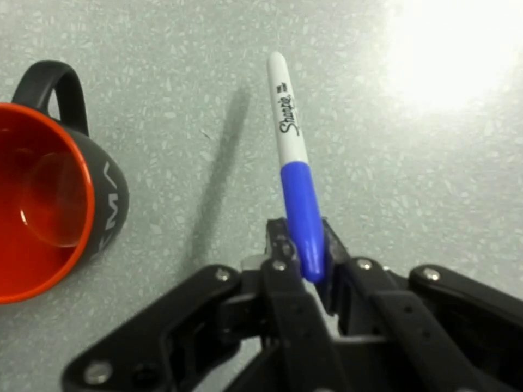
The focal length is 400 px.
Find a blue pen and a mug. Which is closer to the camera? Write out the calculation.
Blue pen: pixel (294, 164), depth ≈ 16.4 cm
Mug: pixel (4, 201), depth ≈ 23.2 cm
Compare the depths: 16.4 < 23.2
Closer to the camera: blue pen
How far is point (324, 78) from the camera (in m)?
0.250
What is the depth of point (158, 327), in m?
0.098
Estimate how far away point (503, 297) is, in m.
0.108
